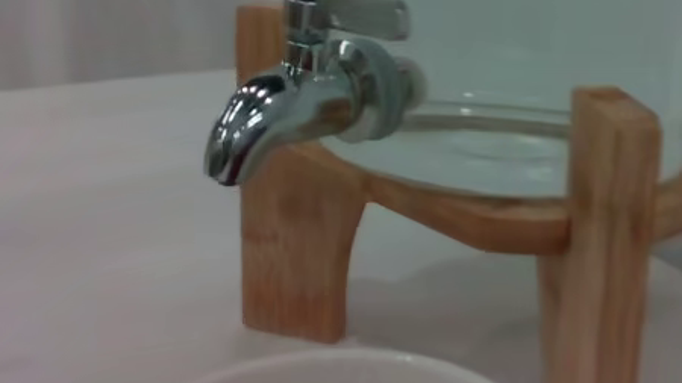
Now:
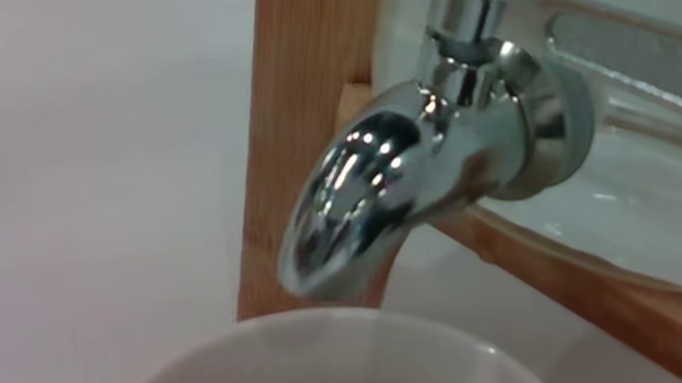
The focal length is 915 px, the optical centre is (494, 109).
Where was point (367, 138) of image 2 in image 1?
[251, 90]
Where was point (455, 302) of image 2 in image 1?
[418, 300]
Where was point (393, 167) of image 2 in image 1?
[265, 103]
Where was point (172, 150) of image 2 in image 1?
[218, 215]
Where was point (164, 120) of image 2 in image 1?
[215, 197]
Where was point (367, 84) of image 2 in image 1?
hidden
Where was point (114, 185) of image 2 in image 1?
[172, 237]
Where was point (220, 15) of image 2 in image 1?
hidden
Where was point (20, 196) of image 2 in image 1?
[103, 245]
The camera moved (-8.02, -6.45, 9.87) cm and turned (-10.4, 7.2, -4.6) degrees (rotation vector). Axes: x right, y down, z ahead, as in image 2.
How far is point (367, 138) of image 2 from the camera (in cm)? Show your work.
Match in image 1: (251, 90)
Lens distortion: small
Without the rotation = (251, 90) rotated by (10.4, -7.2, 4.6) degrees = (125, -109)
Parallax in y = -109 − 138 = -247 px
Pixels from centre = -109 − 109 = -218 px
Depth = (focal length × move down − pixels from centre × move ahead) / parallax = (915 × (-6.45) − (-218) × 9.87) / (-247) = (-5901.75 − (-2151.66)) / (-247) = -3750.09 / (-247) = 15.2 cm
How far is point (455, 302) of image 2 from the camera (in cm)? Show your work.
Match in image 1: (418, 300)
Lens distortion: small
Without the rotation = (418, 300) rotated by (10.4, -7.2, 4.6) degrees = (294, 122)
Parallax in y = 122 − 302 = -180 px
Pixels from centre = 122 − 109 = 13 px
Depth = (focal length × move down − pixels from centre × move ahead) / parallax = (915 × (-6.45) − 13 × 9.87) / (-180) = (-5901.75 − 128.31) / (-180) = -6030.06 / (-180) = 33.5 cm
